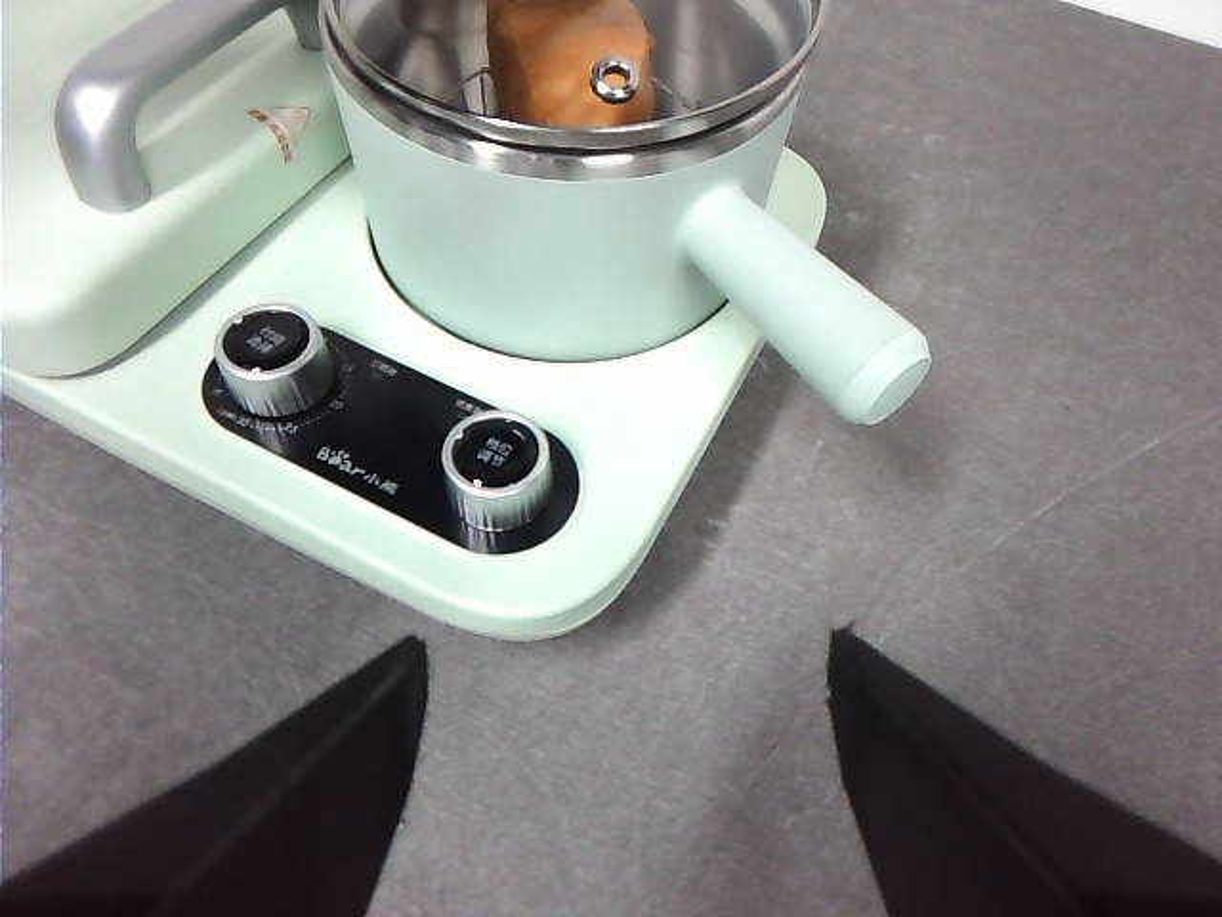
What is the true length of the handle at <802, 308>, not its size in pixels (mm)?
86
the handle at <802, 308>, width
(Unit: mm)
29
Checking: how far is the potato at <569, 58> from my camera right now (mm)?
283
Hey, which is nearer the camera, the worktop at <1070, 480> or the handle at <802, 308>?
handle
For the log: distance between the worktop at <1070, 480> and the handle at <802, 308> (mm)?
188
